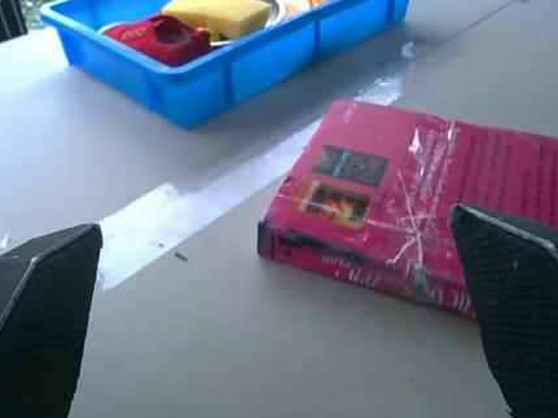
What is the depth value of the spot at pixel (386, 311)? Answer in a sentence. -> The camera is separated from the spot at pixel (386, 311) by 11.1 in.
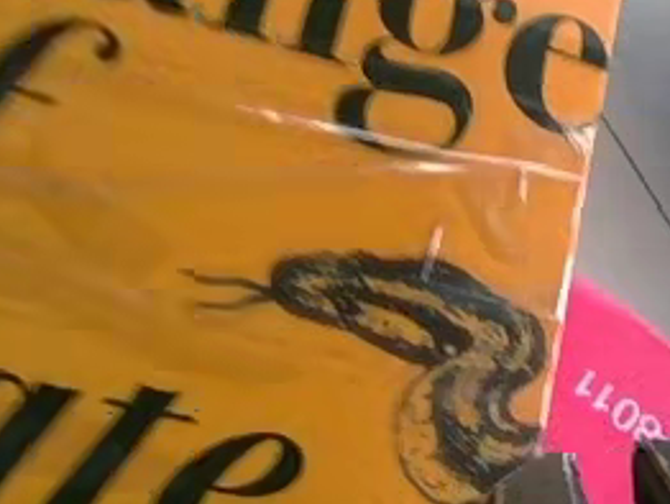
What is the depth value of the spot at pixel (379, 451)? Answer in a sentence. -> The camera is separated from the spot at pixel (379, 451) by 4.7 in.
